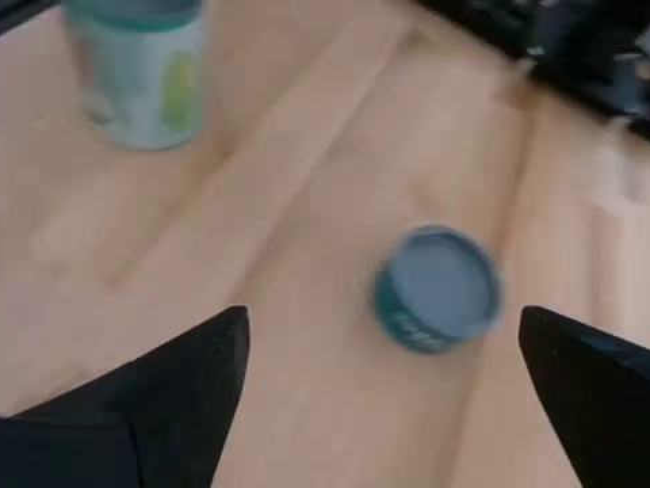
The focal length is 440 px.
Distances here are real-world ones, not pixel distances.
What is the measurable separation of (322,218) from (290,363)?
90 mm

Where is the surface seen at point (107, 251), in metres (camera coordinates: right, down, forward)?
(-0.106, 0.004, 0.223)

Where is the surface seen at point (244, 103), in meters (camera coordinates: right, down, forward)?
(-0.053, -0.093, 0.296)

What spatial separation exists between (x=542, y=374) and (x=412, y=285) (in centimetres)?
13.3

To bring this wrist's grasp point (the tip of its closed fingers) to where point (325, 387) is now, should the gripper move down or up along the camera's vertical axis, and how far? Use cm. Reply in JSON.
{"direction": "down", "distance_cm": 5.2}

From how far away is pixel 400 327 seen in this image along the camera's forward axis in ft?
0.754

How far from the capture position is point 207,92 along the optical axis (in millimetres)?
292

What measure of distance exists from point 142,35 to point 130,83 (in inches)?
1.12

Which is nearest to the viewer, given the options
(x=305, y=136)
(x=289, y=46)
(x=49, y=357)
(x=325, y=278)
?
(x=49, y=357)

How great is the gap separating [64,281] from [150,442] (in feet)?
0.571

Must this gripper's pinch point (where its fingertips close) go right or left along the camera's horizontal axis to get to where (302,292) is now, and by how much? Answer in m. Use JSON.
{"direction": "left", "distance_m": 0.029}

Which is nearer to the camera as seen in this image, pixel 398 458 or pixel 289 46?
pixel 398 458

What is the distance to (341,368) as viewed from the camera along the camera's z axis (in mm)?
225

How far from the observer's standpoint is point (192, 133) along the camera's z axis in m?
0.268

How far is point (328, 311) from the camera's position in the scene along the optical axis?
0.238 meters

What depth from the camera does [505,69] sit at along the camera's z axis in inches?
16.10

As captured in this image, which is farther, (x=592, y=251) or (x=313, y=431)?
(x=592, y=251)

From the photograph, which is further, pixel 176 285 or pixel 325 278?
pixel 325 278

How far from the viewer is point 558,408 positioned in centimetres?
8.9

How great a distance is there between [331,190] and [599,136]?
0.948 ft

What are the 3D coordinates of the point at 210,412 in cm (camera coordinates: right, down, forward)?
(-2.2, 3.2, 8.5)

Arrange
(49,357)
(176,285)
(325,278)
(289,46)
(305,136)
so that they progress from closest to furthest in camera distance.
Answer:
(49,357)
(176,285)
(325,278)
(305,136)
(289,46)

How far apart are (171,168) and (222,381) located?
192mm

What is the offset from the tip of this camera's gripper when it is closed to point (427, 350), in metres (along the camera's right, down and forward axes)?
(0.039, 0.039, 0.129)

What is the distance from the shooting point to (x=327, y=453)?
0.666 ft

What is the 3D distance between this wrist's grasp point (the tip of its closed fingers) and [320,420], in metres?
0.122

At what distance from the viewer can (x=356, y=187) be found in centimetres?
28.6
